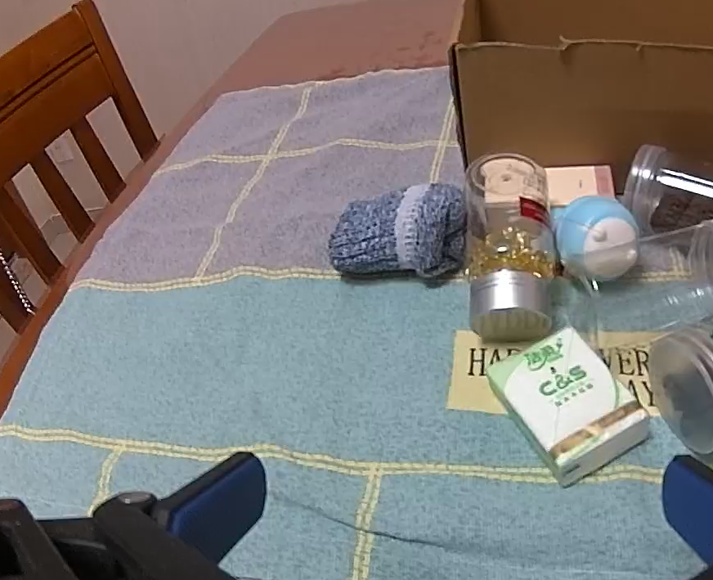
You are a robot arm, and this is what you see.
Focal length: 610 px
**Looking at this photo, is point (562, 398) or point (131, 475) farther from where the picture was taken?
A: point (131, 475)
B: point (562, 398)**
A

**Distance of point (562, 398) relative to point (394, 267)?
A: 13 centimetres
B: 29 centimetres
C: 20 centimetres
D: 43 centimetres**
A

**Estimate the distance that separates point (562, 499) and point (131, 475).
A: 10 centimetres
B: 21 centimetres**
B

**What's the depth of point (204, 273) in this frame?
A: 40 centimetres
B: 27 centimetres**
A

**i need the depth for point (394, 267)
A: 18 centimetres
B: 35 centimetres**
B

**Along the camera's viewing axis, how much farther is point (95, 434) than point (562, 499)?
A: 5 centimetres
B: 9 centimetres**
B

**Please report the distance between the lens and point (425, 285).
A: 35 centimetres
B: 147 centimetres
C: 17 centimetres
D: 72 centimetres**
A

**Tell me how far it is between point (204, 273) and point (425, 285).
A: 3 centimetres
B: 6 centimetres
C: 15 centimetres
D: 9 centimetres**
C

